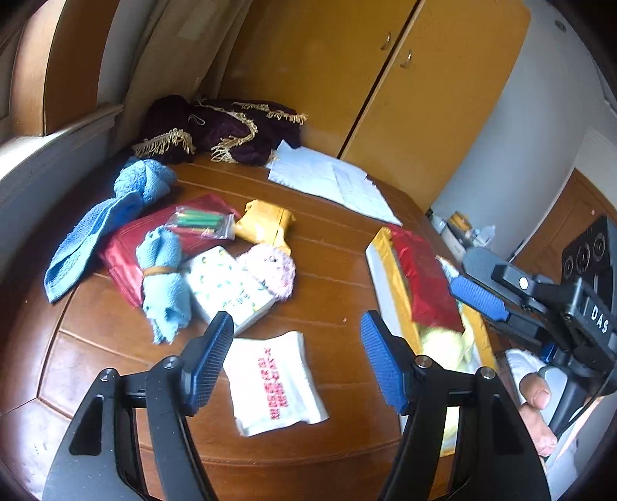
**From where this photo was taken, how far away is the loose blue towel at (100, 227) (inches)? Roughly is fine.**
Roughly 6 inches.

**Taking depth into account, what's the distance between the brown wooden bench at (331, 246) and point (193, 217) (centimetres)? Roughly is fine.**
Straight line: 19 centimetres.

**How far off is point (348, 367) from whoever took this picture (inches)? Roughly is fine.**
That's 8 inches.

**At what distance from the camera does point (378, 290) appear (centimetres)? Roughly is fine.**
28 centimetres, roughly.

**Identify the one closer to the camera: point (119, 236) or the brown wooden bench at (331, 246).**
Point (119, 236) is the nearer one.

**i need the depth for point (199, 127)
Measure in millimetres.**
It's roughly 371 millimetres from the lens.

